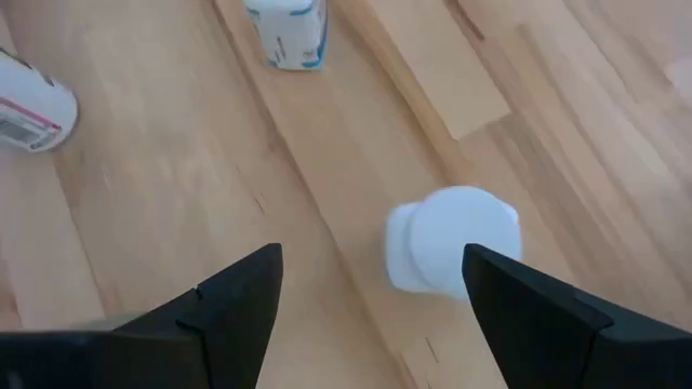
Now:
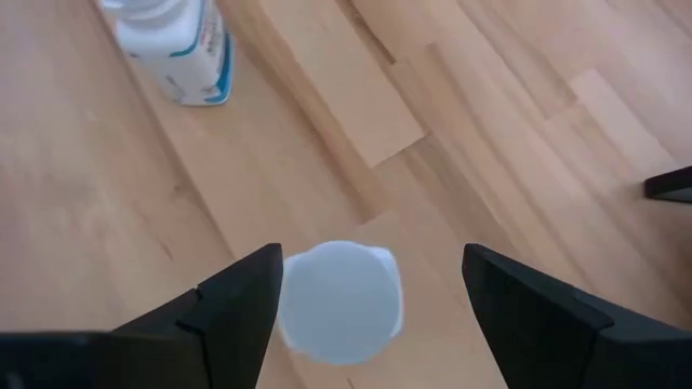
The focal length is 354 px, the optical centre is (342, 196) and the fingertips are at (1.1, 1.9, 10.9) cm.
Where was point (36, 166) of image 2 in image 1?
[141, 118]
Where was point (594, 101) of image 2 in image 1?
[689, 87]
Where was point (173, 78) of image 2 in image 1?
[281, 39]
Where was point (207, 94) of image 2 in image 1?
[306, 58]
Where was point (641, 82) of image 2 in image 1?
out of view
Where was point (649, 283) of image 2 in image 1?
out of view
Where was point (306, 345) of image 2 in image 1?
[439, 280]
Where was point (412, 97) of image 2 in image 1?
[500, 74]
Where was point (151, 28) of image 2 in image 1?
out of view
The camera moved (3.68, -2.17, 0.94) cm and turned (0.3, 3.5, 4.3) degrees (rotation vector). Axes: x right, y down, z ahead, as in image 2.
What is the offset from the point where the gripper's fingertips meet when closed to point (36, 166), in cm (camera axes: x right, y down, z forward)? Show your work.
In image 1: (141, 118)
Lens distortion: small
Corrected for the turn = (141, 118) rotated by (-0.3, -3.5, -4.3) degrees = (106, 134)
Shift in x = 106 - 36 = 70 px
Pixels from centre = 106 - 342 = -236 px
Depth = (focal length * move right - pixels from centre * move ahead) / shift = (354 * 3.68 - (-236) * 0.94) / 70 = (1302.72 - (-221.84)) / 70 = 1524.56 / 70 = 21.8 cm
Right of the camera ≈ -19.1 cm
Down from the camera ≈ -1.8 cm
Offset = (right, down, depth) - fingertips = (-19.1, -1.8, 21.8) - (1.1, 1.9, 10.9) = (-20.2, -3.7, 10.9) cm
Between the fingers? no
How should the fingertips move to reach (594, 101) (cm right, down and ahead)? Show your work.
In image 1: (689, 87)
Lens distortion: small
Corrected for the turn = (689, 87) rotated by (-0.3, -3.5, -4.3) degrees = (640, 71)
Shift in x = 640 - 594 = 46 px
Pixels from centre = 640 - 342 = 298 px
Depth = (focal length * move right - pixels from centre * move ahead) / shift = (354 * 3.68 - 298 * 0.94) / 46 = (1302.72 - 280.12) / 46 = 1022.6 / 46 = 22.2 cm
Right of the camera ≈ 16.0 cm
Down from the camera ≈ -6.1 cm
Offset = (right, down, depth) - fingertips = (16.0, -6.1, 22.2) - (1.1, 1.9, 10.9) = (14.9, -8.0, 11.3) cm
Between the fingers? no
